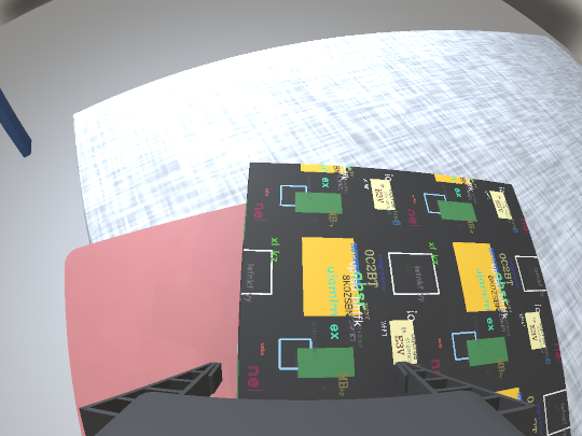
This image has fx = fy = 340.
The axial distance from the jaws to pixel [320, 152] is 11.4 cm.
Distance from the claw tips to the box seen at [393, 290] is estimated at 6.9 cm.
The side-to-side move that centers the gripper on pixel [577, 280] is 25.2 cm right.
Only counting the approach direction, pixel [577, 280] is forward of the fingertip plane by 8.2 cm.
Getting the fingertips onto pixel [552, 226] requires moving 23.9 cm right, 8.7 cm up and 10.8 cm forward.
The side of the gripper that pixel [320, 152] is on is the right.
